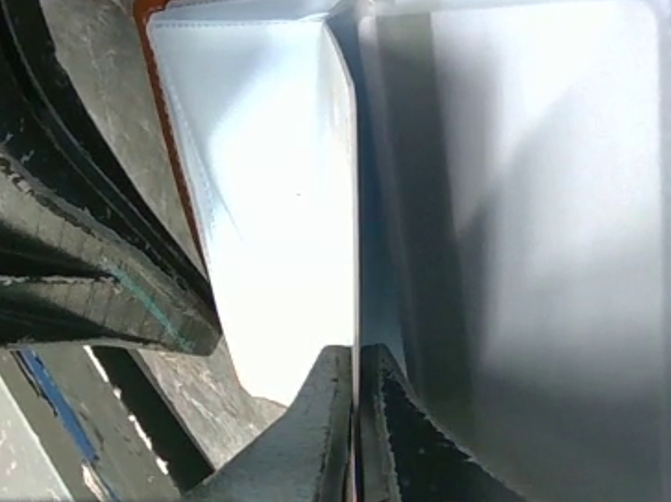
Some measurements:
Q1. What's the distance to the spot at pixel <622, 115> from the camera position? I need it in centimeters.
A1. around 10.6 centimeters

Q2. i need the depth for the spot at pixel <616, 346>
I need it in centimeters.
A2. around 12.0 centimeters

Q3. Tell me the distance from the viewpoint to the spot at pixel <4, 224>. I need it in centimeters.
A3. around 17.5 centimeters

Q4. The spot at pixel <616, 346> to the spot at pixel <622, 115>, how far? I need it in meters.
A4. around 0.036 meters

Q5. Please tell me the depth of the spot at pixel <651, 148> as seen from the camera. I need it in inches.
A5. around 4.1 inches

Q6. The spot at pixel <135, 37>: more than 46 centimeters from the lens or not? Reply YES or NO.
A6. NO

